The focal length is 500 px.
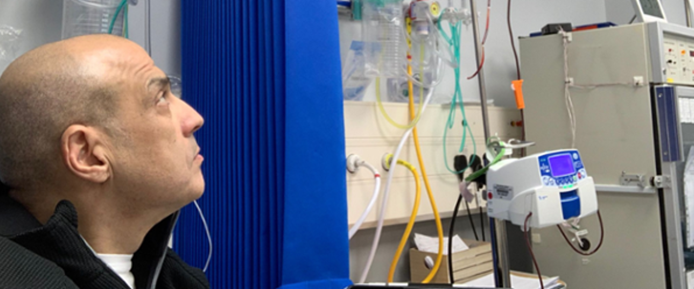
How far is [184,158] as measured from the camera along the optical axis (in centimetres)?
90

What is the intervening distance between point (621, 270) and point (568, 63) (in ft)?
2.82

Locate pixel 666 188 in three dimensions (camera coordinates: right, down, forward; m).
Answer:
(1.19, 0.17, 1.86)

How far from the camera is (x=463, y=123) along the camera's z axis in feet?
7.25

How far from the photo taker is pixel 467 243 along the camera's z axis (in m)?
2.11

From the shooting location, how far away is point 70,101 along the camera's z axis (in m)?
0.78

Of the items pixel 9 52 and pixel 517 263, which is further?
pixel 517 263

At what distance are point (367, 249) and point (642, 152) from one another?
1.13 metres

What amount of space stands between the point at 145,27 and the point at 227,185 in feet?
2.16

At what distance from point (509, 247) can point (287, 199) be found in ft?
5.95

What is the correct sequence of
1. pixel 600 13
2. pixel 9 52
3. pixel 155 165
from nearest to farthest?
1. pixel 155 165
2. pixel 9 52
3. pixel 600 13

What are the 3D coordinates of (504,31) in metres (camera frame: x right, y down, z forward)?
(0.83, -0.59, 2.63)

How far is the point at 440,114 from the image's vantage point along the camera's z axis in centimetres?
217

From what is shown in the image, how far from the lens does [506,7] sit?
105 inches

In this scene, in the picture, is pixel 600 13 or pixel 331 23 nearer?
pixel 331 23

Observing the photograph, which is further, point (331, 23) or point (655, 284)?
point (655, 284)

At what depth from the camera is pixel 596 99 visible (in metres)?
2.01

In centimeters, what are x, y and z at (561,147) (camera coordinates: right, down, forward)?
(91, 1, 213)

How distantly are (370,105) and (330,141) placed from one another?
2.78ft

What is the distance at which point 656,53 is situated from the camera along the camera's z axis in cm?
186

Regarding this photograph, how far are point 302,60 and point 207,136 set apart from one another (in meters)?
0.52

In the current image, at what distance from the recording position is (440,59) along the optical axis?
6.73 feet

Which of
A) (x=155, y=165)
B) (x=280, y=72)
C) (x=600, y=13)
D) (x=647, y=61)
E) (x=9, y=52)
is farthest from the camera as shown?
(x=600, y=13)
